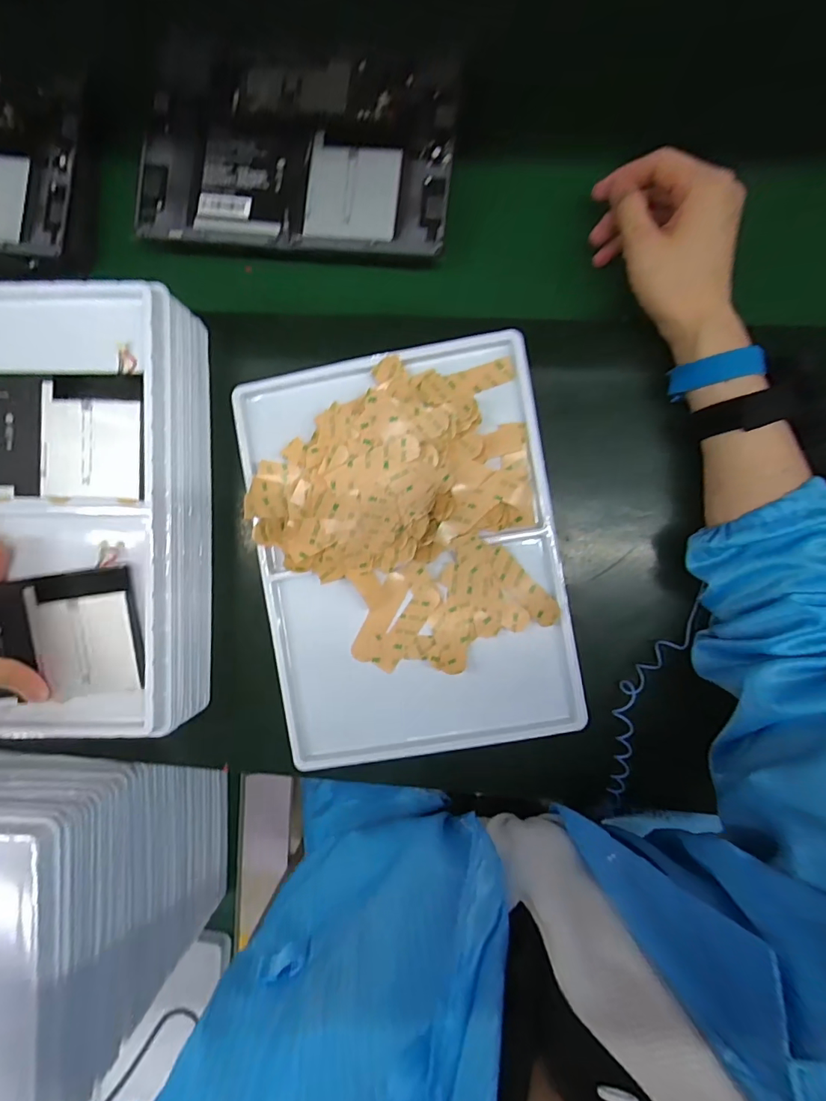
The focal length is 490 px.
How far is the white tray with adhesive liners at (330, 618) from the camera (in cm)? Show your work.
Opposite edges: (374, 354), (441, 752)
Real span: about 32.3 cm
Span in the image = sqrt((441 - 374)^2 + (752 - 354)^2) = 404 px
Distance = focal length * real span / span in the image = 490 * 32.3 / 404 = 39.2 cm
